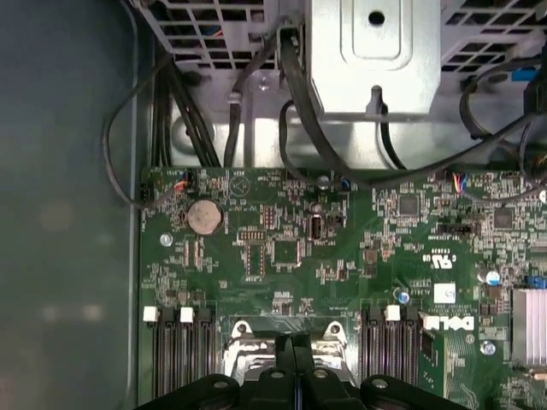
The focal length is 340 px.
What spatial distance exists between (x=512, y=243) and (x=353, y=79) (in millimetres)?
158

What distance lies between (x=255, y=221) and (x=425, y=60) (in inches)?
4.86

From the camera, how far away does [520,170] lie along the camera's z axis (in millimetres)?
200

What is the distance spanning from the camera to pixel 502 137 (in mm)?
188

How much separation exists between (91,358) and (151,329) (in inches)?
1.93

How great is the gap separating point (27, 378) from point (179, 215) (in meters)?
0.11

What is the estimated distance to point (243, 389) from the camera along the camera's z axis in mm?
104

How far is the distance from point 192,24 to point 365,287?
17.3 centimetres

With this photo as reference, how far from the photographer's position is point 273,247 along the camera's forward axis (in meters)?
0.21

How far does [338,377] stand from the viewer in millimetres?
114

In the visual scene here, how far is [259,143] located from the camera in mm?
223

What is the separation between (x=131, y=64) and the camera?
0.20 m

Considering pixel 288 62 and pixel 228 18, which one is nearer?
pixel 288 62

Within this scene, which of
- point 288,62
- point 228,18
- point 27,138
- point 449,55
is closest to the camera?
point 27,138

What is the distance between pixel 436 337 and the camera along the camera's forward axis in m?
0.18

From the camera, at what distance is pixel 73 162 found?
0.14 meters

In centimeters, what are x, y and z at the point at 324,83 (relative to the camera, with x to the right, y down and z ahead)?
(1.9, -4.7, 12.6)

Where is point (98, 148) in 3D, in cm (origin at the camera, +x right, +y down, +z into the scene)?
(-8.4, -3.0, 16.3)

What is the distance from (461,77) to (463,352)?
17.5cm

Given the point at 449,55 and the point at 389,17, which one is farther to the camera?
the point at 449,55

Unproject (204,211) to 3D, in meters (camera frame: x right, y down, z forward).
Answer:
(-0.040, 0.001, 0.201)

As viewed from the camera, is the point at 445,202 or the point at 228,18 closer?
the point at 228,18

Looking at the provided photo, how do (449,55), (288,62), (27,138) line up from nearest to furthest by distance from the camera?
1. (27,138)
2. (288,62)
3. (449,55)
